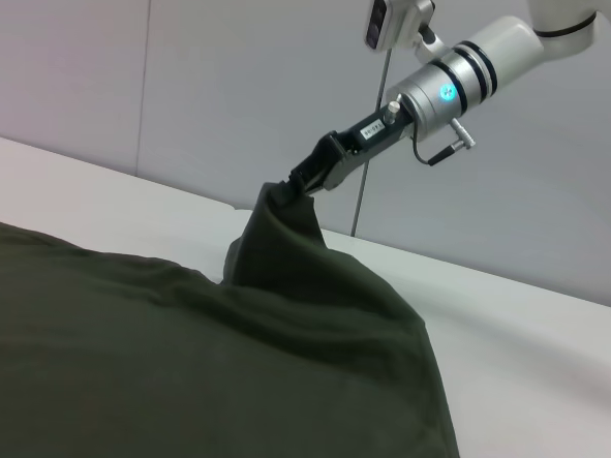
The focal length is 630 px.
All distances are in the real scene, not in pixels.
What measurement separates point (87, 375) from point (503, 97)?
57.8cm

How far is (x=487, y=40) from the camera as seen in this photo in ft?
1.837

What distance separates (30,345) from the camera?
18.56 inches

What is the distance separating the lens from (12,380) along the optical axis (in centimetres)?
42.6

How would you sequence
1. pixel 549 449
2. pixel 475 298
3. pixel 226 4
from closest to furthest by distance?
pixel 549 449 → pixel 475 298 → pixel 226 4

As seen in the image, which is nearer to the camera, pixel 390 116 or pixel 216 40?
pixel 390 116

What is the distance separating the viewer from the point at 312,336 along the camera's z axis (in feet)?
1.744

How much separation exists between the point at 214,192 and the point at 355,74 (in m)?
0.278

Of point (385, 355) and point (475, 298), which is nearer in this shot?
point (385, 355)

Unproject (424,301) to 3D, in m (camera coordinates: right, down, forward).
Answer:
(0.132, 0.080, 0.699)

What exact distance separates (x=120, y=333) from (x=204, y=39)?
522 mm

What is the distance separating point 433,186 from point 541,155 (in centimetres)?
13.5

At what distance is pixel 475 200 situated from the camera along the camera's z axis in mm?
818

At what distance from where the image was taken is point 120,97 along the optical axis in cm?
96.7

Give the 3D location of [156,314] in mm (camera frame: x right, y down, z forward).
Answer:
(-129, 74, 546)

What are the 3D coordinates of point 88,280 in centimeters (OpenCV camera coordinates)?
(-20.3, 4.8, 59.2)

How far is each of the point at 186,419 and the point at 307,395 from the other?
9.4cm

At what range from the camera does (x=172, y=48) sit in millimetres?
916

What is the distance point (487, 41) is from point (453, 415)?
320 mm

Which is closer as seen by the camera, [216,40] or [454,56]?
[454,56]

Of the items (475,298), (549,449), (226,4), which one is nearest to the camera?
(549,449)

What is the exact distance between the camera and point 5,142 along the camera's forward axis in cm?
105.3

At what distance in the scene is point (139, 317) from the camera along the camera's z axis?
0.537 metres
